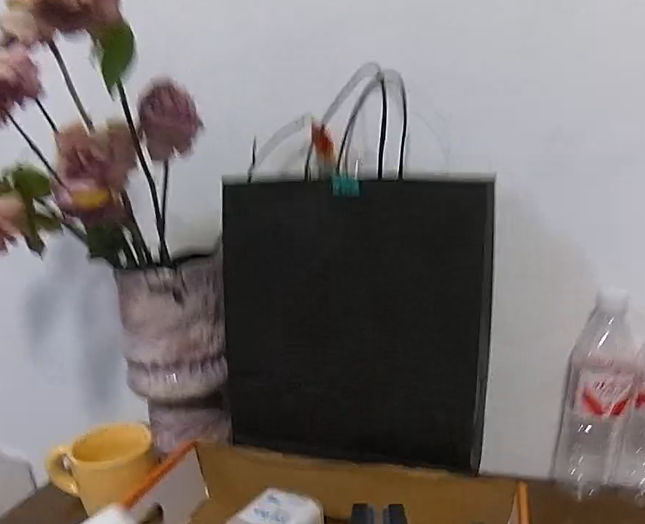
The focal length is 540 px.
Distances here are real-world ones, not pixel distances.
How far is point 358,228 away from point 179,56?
1.126 ft

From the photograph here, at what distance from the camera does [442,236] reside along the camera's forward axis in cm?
43.1

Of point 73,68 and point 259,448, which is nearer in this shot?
point 259,448

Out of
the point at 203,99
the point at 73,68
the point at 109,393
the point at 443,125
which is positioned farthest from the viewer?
the point at 109,393

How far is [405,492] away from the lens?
0.449m

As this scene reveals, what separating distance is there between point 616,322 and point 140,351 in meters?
0.489

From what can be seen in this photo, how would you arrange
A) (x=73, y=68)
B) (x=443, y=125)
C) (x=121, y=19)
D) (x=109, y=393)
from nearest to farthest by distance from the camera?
(x=121, y=19), (x=443, y=125), (x=73, y=68), (x=109, y=393)

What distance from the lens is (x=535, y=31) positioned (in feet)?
1.551

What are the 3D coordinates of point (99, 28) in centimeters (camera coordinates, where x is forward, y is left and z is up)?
(36.0, 16.7, 18.4)

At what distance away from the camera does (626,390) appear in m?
0.451

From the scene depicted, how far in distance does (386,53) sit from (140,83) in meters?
0.311

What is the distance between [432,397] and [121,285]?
346mm

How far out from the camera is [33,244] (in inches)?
20.33

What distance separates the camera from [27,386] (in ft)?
2.768

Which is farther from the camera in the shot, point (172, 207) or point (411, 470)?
point (172, 207)

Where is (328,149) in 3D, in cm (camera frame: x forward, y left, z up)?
(56.2, -0.5, 11.8)

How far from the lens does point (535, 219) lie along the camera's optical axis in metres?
0.507

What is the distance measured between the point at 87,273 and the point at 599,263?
2.172ft

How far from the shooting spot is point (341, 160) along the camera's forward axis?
22.30 inches

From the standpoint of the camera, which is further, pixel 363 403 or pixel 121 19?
pixel 363 403

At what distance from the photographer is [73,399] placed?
80.1cm

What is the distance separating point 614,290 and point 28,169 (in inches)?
24.99

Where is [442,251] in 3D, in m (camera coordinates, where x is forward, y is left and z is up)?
(0.433, -0.096, 0.010)
